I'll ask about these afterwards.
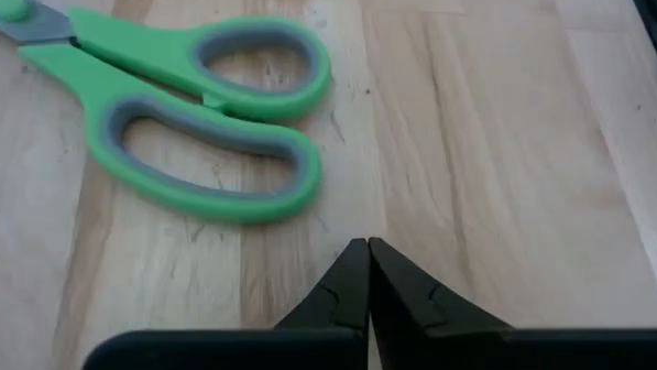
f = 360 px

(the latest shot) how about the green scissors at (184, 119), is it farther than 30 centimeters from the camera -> no
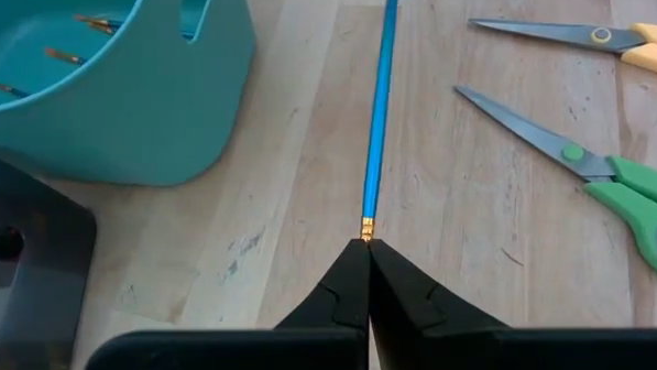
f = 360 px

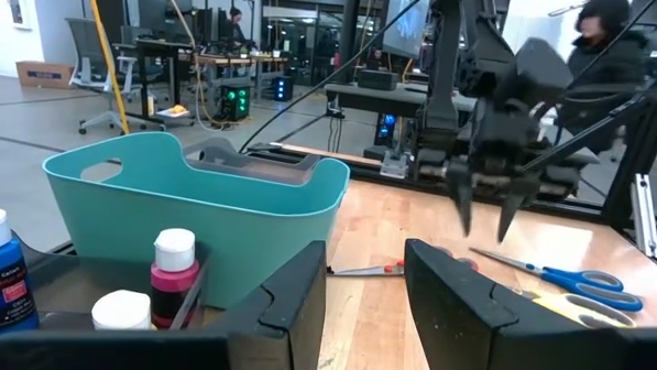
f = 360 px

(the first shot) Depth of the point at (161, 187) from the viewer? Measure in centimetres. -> ~10.1 centimeters
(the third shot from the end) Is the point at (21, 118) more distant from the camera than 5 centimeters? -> yes
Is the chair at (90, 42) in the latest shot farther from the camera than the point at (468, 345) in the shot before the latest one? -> yes
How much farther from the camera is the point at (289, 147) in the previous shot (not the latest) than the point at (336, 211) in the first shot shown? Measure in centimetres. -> 12.3 centimeters
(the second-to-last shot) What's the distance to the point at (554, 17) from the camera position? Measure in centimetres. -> ~24.4 centimeters
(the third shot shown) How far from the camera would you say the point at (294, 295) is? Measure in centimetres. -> ~7.0 centimeters
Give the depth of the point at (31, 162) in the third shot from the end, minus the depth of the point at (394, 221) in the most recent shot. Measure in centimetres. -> -46.1 centimeters
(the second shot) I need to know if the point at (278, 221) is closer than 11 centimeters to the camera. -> no
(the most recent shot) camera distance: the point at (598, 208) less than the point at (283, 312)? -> no
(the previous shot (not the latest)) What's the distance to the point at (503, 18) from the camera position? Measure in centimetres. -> ~25.1 centimeters
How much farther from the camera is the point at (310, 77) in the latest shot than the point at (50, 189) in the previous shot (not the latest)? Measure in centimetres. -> 481.2 centimeters
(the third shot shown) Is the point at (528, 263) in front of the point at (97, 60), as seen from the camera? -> yes
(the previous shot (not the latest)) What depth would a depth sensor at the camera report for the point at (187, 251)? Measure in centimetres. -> ~22.3 centimeters
